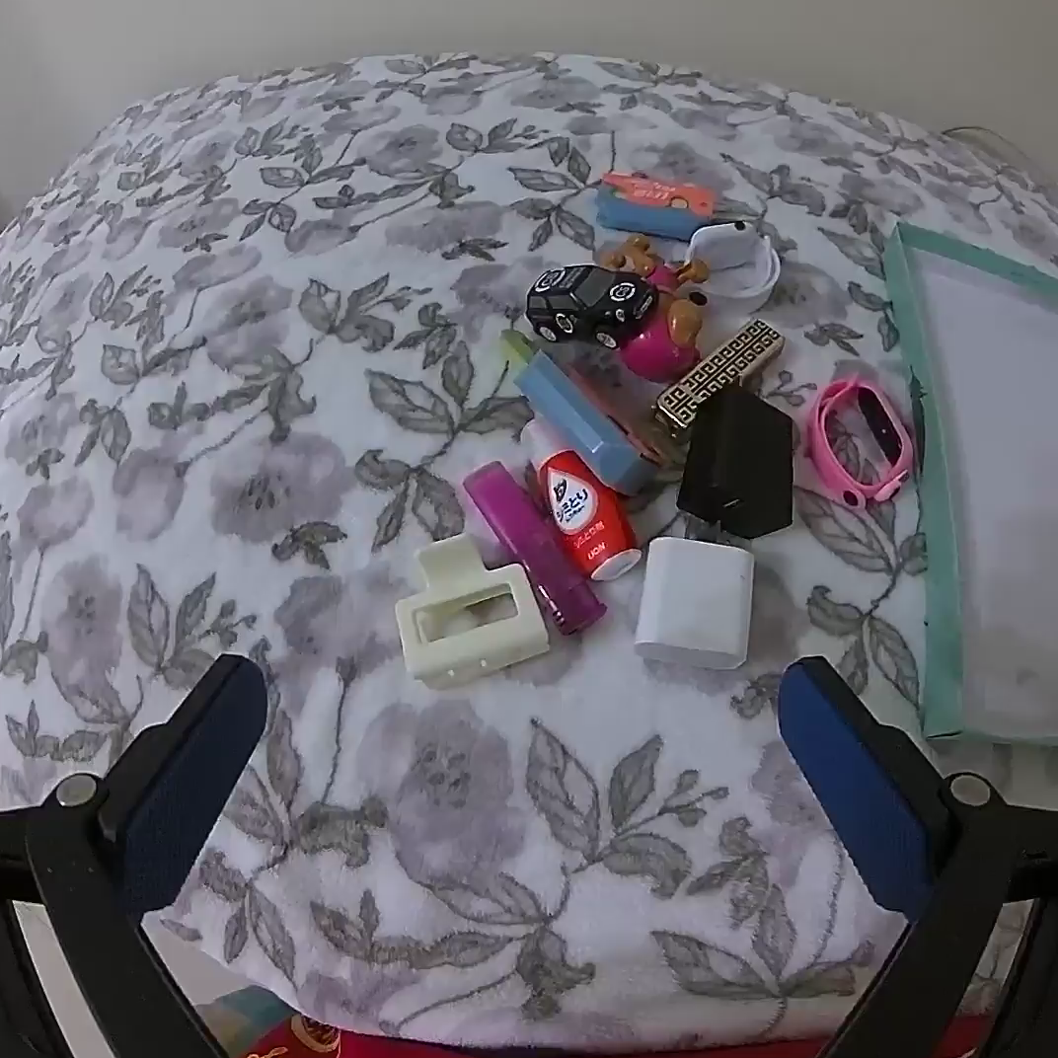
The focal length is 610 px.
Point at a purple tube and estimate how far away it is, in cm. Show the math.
Position in the image: (518, 524)
Edges: (479, 467), (589, 625)
Span in the image = sqrt((589 - 479)**2 + (625 - 467)**2) = 193 px
True span ~ 8.1 cm
Depth = focal length * true span / span in the image = 610 * 8.1 / 193 = 25.6 cm
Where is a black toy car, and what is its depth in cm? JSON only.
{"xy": [583, 301], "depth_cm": 26.3}
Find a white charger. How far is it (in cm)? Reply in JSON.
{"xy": [694, 618], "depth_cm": 20.8}
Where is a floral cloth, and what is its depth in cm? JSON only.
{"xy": [188, 421], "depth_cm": 29.9}
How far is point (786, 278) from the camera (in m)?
0.314
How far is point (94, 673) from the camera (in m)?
0.235
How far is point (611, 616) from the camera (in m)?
0.236
